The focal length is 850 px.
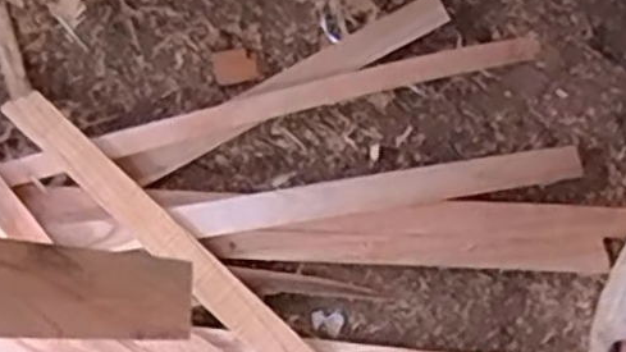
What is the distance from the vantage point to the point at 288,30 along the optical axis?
74.9 centimetres

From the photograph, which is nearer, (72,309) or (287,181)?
(72,309)

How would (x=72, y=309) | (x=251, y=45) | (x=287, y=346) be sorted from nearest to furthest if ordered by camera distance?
1. (x=72, y=309)
2. (x=287, y=346)
3. (x=251, y=45)

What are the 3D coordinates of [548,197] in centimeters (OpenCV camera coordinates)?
(19.8, 1.8, 73.1)

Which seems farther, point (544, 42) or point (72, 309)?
point (544, 42)

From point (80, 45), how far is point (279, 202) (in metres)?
0.226

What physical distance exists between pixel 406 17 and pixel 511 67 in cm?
10.1

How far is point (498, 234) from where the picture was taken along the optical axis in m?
0.721

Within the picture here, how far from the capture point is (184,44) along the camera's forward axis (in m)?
0.741

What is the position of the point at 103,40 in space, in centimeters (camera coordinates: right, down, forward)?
(-18.5, -12.0, 73.2)

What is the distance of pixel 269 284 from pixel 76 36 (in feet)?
0.903

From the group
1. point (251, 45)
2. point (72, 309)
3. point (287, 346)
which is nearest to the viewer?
point (72, 309)

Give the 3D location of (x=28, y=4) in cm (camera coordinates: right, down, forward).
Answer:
(-25.0, -15.1, 72.5)

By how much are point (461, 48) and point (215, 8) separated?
0.721 ft

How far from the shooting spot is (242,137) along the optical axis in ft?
2.398

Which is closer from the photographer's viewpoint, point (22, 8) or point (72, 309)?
point (72, 309)

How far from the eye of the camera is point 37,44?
72.6cm

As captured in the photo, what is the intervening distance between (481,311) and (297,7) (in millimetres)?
306

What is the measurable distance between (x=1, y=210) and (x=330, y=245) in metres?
0.269

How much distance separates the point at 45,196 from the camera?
27.22 inches

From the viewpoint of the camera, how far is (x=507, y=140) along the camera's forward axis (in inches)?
29.42

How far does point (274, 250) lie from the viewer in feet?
2.295

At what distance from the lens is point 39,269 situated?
0.485 m
